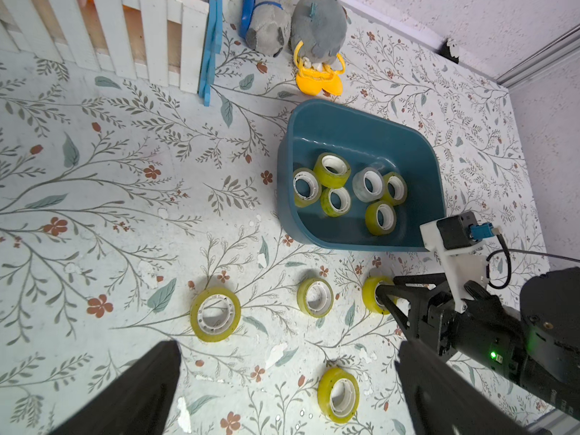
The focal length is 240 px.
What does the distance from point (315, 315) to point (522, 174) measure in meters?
0.70

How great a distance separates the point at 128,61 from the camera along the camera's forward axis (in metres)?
0.25

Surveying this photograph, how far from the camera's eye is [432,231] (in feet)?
0.90

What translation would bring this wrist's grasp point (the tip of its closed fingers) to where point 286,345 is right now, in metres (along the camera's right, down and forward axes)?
(-0.007, 0.092, 0.194)

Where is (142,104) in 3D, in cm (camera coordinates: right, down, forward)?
(-16.4, -11.8, 27.5)

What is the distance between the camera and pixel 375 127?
0.34 meters

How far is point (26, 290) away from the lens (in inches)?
8.14

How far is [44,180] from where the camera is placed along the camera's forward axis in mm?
227

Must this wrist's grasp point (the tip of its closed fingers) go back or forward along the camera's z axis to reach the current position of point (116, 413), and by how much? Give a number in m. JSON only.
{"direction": "back", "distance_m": 0.034}

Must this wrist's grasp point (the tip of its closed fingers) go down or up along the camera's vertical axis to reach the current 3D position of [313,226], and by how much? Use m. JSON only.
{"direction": "up", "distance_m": 0.039}

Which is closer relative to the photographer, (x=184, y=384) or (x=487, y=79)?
(x=184, y=384)

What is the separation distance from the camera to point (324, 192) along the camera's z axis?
1.120ft

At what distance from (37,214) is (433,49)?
77.5cm

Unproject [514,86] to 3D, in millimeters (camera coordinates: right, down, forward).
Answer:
(653, -356, 688)

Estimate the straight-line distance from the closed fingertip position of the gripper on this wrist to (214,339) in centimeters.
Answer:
17.8

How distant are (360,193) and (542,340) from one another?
0.24 meters

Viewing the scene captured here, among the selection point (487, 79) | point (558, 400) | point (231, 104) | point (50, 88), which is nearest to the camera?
point (558, 400)

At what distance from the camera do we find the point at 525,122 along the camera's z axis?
0.67 metres

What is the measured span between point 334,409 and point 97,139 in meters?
0.38

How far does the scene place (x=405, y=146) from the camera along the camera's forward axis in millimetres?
377

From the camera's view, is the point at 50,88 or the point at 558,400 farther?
the point at 50,88

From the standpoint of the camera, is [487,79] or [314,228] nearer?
[314,228]

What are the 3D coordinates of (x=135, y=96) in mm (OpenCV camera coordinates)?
(-171, -126, 274)

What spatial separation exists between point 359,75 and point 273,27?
192 millimetres

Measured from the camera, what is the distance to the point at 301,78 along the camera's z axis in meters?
0.37

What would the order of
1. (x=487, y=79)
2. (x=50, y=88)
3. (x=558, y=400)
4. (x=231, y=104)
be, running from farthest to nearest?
(x=487, y=79) → (x=231, y=104) → (x=50, y=88) → (x=558, y=400)

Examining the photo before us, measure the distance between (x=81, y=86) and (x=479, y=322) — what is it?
46.6 centimetres
